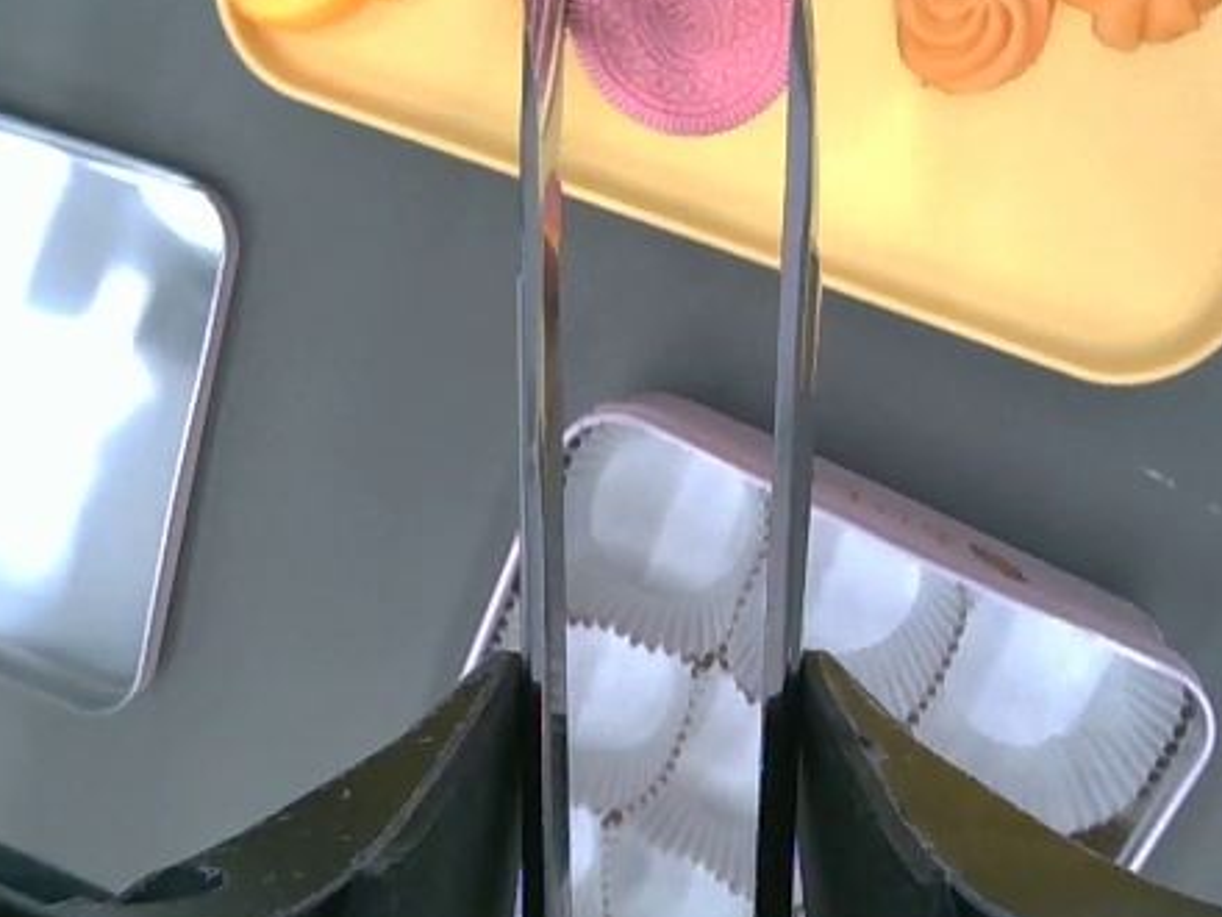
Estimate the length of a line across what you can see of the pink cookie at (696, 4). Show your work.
Actual span ≈ 2.6 cm
Opposite edges: (567, 4), (790, 4)
Span in the image = 790 − 567 = 223 px
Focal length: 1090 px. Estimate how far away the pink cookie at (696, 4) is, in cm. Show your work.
Distance from the camera = focal length × actual span / span in the image = 1090 × 2.6 / 223 = 12.7 cm
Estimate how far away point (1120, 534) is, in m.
0.31
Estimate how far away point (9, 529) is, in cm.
37.6
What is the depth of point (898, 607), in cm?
32.2
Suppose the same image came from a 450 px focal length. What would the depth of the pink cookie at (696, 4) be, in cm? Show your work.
Distance from the camera = focal length × actual span / span in the image = 450 × 2.6 / 223 = 5.2 cm
